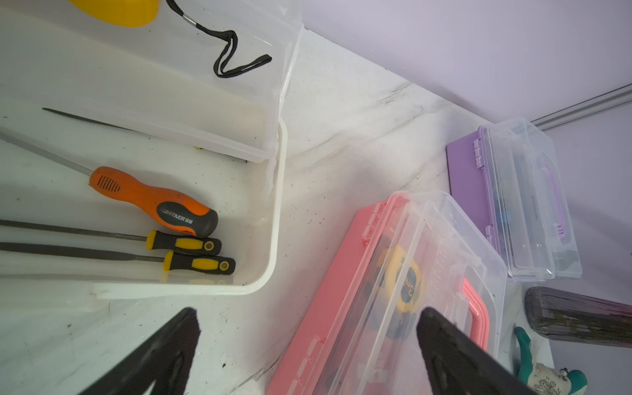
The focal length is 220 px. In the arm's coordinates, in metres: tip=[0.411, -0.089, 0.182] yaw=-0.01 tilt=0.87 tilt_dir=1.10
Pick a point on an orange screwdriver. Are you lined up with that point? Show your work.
Orange screwdriver: pixel (154, 198)
Spot straight below the gripper: (257, 295)
Error right in the image ≈ -0.084 m
Error up in the image ≈ 0.073 m
Image right, in the arm's axes = (cos(yaw), sin(yaw)) = (cos(-0.01), sin(-0.01)) = (1.000, -0.010)
Image up, in the arm's axes = (-sin(yaw), cos(yaw)) = (0.010, 1.000)
Move = error right × image right + error up × image up = -0.084 × (1.000, -0.010) + 0.073 × (0.010, 1.000) = (-0.083, 0.074) m
New position = tip + move = (0.411, -0.089) + (-0.083, 0.074) = (0.328, -0.015) m
Length of the move = √((-0.083)² + 0.074²) = 0.111 m
Lined up (within 0.02 m)? 0.111 ≥ 0.02, so no
